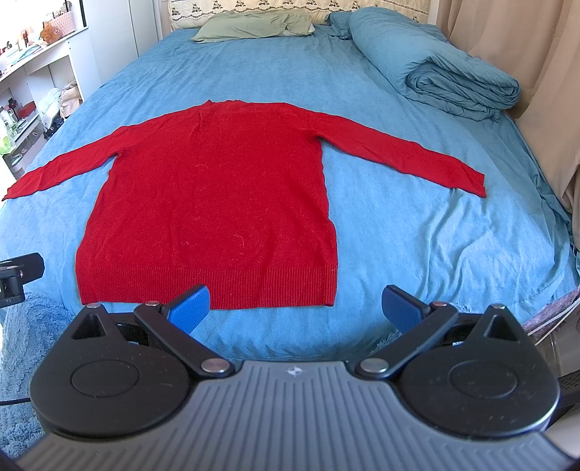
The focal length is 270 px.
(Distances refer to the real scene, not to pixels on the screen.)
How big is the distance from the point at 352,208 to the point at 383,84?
0.656 m

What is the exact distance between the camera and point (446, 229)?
43.5 cm

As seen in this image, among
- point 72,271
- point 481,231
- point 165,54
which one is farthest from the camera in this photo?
point 165,54

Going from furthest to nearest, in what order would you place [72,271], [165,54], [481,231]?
[165,54]
[481,231]
[72,271]

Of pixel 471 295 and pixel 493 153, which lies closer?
pixel 471 295

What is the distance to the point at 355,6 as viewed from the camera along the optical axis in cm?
130.9

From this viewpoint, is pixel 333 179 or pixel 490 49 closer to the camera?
pixel 333 179

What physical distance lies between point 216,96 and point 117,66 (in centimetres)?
98.0

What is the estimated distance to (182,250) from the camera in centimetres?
36.6

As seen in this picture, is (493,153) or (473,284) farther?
(493,153)

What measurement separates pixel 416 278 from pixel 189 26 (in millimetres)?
1933

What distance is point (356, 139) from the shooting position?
22.89 inches

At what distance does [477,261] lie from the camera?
0.390m

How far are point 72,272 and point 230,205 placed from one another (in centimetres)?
30.8

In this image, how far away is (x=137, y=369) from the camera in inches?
1.97

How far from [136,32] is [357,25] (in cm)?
136.1

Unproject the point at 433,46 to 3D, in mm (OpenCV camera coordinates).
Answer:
(447, -597, 639)

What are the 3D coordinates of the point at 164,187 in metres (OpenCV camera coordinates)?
(-0.243, -0.077, 0.452)

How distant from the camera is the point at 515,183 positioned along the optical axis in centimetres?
54.9

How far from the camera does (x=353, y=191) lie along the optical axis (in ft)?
1.603

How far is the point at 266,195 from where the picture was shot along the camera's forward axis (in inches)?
17.76

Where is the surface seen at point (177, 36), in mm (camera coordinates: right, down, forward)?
(-779, -1269, 1301)

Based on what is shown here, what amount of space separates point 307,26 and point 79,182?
144.5 cm
